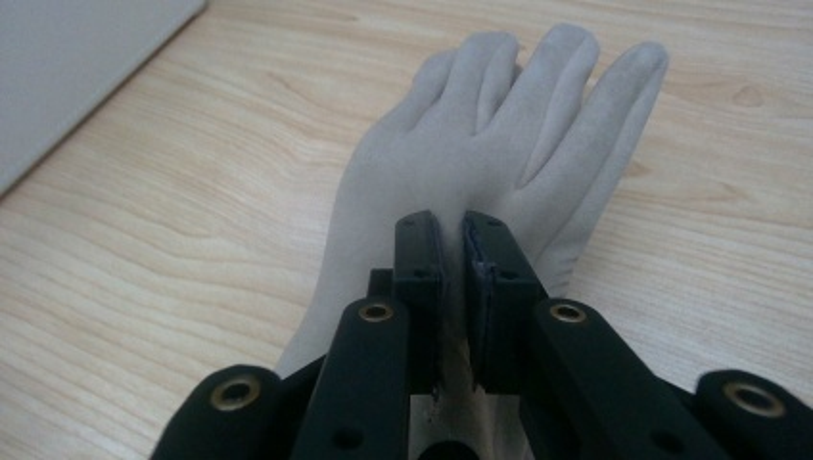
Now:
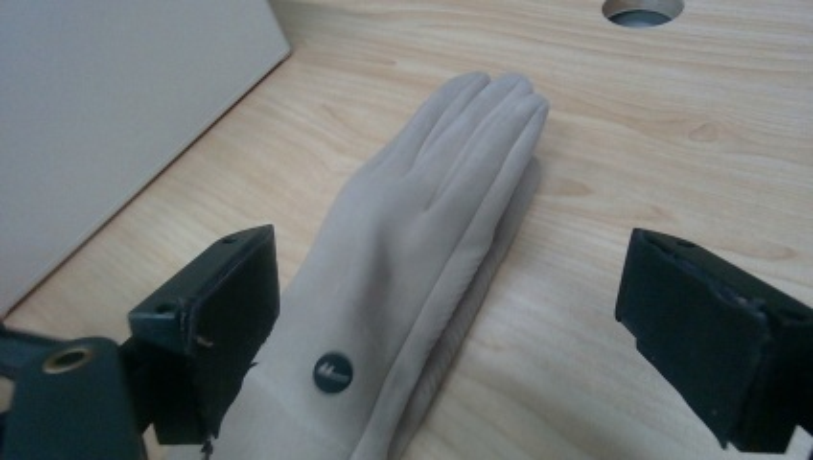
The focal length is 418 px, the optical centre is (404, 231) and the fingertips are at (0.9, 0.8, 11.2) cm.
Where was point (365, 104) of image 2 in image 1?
[329, 71]
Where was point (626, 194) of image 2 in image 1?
[688, 171]
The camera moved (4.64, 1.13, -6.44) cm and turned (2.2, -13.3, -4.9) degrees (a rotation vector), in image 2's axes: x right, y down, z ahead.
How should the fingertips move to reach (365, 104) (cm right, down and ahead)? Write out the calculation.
Match in image 1: (329, 71)
Lens distortion: small
Without the rotation = (329, 71) rotated by (-2.2, 13.3, 4.9) degrees = (440, 89)
Disparity in x = 440 - 365 = 75 px
Pixels from centre = 440 - 404 = 36 px
Depth = (focal length * move right - pixels from centre * move ahead) / disparity = (418 * 4.64 - 36 * (-6.44)) / 75 = (1939.52 - (-231.84)) / 75 = 2171.36 / 75 = 29.0 cm
Right of the camera = (x - centre x) * depth / focal length = (365 - 404) * 29.0 / 418 = -2.7 cm
Down from the camera = (y - centre y) * depth / focal length = (104 - 231) * 29.0 / 418 = -8.8 cm
From the fingertips = (right, down, depth) - fingertips = (-2.7, -8.8, 29.0) - (0.9, 0.8, 11.2) = (-3.6, -9.6, 17.8) cm
Would closing now pinch that exact spot? no
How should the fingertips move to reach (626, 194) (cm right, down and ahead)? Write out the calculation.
Match in image 1: (688, 171)
Lens distortion: small
Without the rotation = (688, 171) rotated by (-2.2, 13.3, 4.9) degrees = (863, 210)
Disparity in x = 863 - 626 = 237 px
Pixels from centre = 863 - 404 = 459 px
Depth = (focal length * move right - pixels from centre * move ahead) / disparity = (418 * 4.64 - 459 * (-6.44)) / 237 = (1939.52 - (-2955.96)) / 237 = 4895.48 / 237 = 20.7 cm
Right of the camera = (x - centre x) * depth / focal length = (626 - 404) * 20.7 / 418 = 11.0 cm
Down from the camera = (y - centre y) * depth / focal length = (194 - 231) * 20.7 / 418 = -1.8 cm
From the fingertips = (right, down, depth) - fingertips = (11.0, -1.8, 20.7) - (0.9, 0.8, 11.2) = (10.1, -2.6, 9.5) cm
Would closing now pinch that exact spot? no
